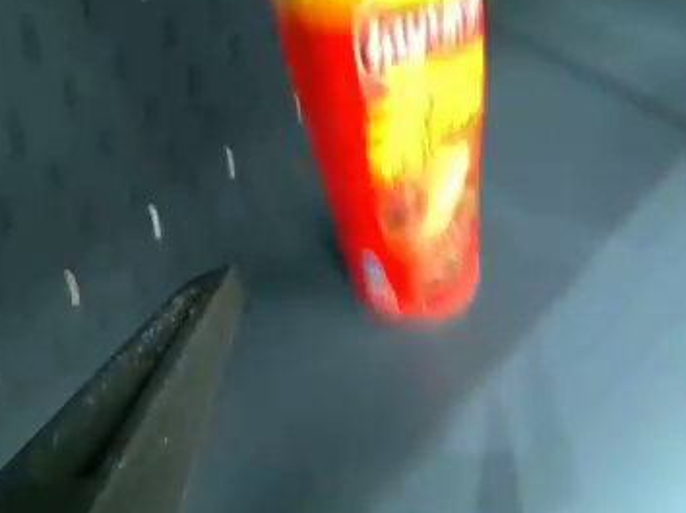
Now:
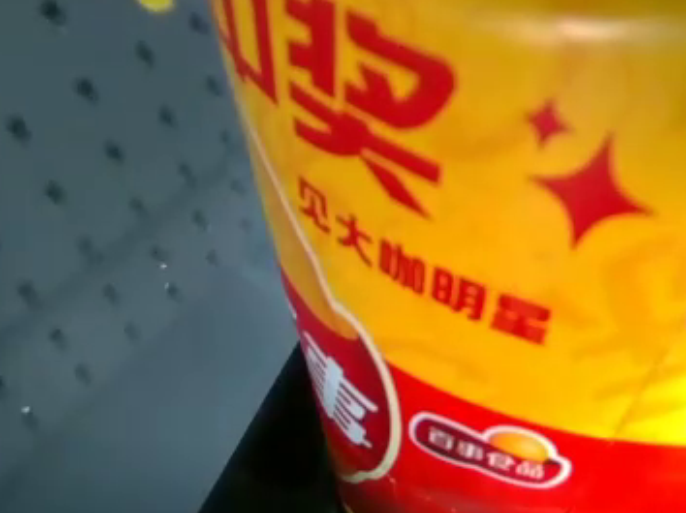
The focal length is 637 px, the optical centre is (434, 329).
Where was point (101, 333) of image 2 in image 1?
[262, 163]
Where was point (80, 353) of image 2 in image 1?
[248, 176]
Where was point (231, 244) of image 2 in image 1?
hidden
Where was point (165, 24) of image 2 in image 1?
out of view
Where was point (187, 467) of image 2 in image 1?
[316, 264]
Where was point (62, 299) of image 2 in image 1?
[238, 132]
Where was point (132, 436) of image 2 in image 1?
[280, 240]
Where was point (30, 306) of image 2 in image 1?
[217, 134]
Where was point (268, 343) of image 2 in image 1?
hidden
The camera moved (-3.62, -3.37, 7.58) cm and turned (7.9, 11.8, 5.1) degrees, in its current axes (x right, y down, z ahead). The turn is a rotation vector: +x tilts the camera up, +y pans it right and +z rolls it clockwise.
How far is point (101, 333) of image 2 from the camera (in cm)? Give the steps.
Same point in image 1: (262, 163)
Lens distortion: small
With the camera's turn undone = (262, 163) rotated by (-7.9, -11.8, -5.1) degrees = (106, 267)
Shift in y = 267 − 333 = -66 px
Pixels from centre = 267 − 329 = -62 px
Depth = (focal length × move down − pixels from centre × move ahead) / shift = (637 × (-3.37) − (-62) × 7.58) / (-66) = (-2146.69 − (-469.96)) / (-66) = -1676.73 / (-66) = 25.4 cm
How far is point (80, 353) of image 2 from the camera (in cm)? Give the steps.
Same point in image 1: (248, 176)
Lens distortion: small
With the camera's turn undone = (248, 176) rotated by (-7.9, -11.8, -5.1) degrees = (90, 282)
Shift in y = 282 − 353 = -71 px
Pixels from centre = 282 − 329 = -47 px
Depth = (focal length × move down − pixels from centre × move ahead) / shift = (637 × (-3.37) − (-47) × 7.58) / (-71) = (-2146.69 − (-356.26)) / (-71) = -1790.43 / (-71) = 25.2 cm
